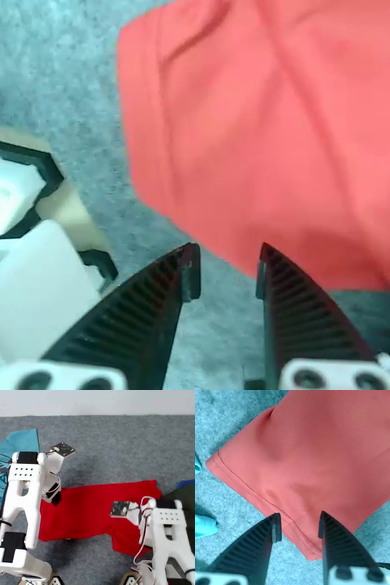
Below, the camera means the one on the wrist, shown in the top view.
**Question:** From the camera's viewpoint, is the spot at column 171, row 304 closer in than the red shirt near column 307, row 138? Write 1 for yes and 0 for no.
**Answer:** 1

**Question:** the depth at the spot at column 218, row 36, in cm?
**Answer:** approximately 12.7 cm

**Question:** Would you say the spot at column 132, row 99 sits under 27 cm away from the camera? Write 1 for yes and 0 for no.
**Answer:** 1

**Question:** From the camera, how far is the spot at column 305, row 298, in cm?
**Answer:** approximately 9.9 cm

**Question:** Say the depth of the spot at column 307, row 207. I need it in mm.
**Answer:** approximately 152 mm

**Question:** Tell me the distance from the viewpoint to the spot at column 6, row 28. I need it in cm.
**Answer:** approximately 13.5 cm

